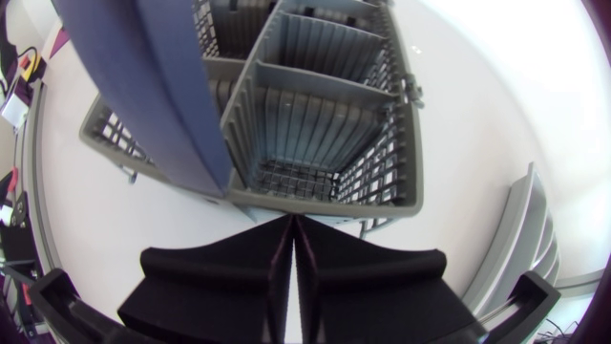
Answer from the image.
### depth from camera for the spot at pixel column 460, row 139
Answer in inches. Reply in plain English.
From where the picture was taken, the spot at pixel column 460, row 139 is about 9 inches away.

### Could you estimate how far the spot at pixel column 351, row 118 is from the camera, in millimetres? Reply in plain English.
The distance from the camera to the spot at pixel column 351, row 118 is 126 millimetres.

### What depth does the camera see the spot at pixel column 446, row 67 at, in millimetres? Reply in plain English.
Looking through the camera, the spot at pixel column 446, row 67 is about 295 millimetres away.

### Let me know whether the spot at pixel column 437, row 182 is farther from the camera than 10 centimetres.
yes

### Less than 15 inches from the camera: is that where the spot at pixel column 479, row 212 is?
yes

